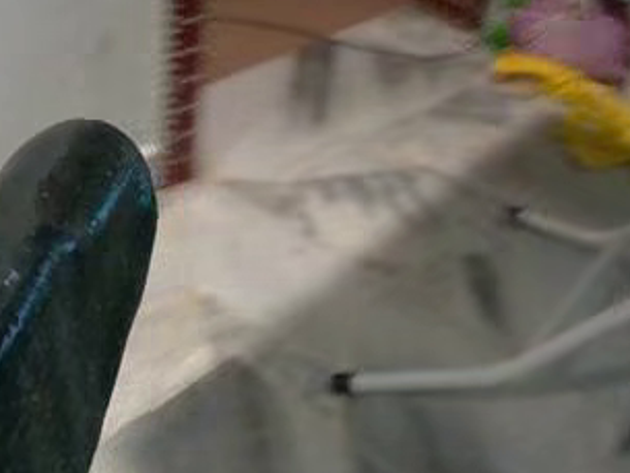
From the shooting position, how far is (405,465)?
1.01 meters

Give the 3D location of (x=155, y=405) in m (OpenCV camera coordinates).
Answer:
(-0.187, 0.199, 1.031)

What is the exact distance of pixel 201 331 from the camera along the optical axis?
3.685ft

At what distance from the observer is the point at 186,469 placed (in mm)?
976

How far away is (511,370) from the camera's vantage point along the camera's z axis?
3.221 ft

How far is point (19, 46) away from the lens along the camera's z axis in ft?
3.24

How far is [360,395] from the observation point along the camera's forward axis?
1079 mm

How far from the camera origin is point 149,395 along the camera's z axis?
1.04m

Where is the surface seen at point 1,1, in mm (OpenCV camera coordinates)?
(-351, -263, 935)

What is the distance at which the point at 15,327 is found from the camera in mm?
71

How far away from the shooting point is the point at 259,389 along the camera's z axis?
1.07 m
